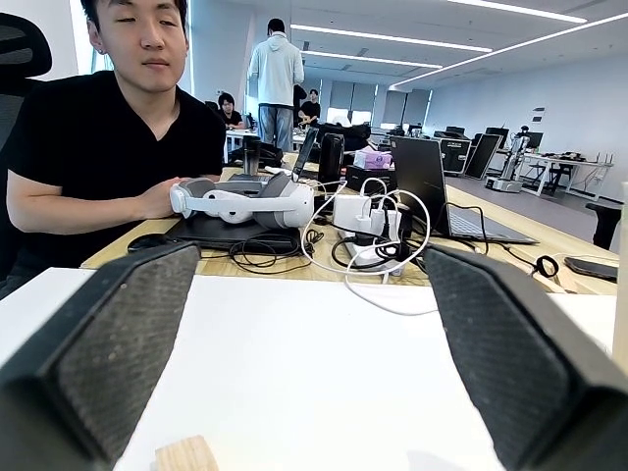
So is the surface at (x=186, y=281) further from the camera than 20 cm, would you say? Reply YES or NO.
NO
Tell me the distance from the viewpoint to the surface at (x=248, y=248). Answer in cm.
55.6 cm
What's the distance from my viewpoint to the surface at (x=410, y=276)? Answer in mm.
530 mm
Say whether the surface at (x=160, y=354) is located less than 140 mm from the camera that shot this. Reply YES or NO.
YES
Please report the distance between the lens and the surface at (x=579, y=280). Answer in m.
0.577 m
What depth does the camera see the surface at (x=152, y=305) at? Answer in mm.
70 mm
